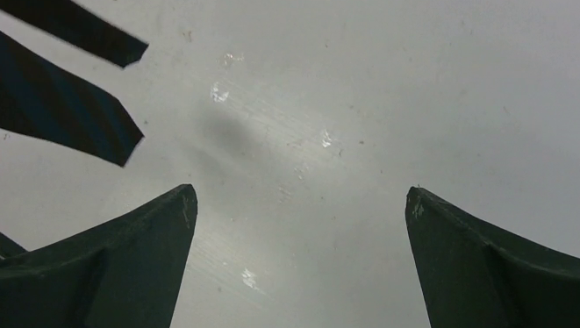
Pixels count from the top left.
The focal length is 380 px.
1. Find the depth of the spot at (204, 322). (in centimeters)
47.6 cm
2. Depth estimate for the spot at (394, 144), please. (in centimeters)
46.1 cm
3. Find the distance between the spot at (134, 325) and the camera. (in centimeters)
9.9 cm
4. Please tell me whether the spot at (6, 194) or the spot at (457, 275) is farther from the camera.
the spot at (6, 194)
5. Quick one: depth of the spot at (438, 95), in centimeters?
45.8 cm
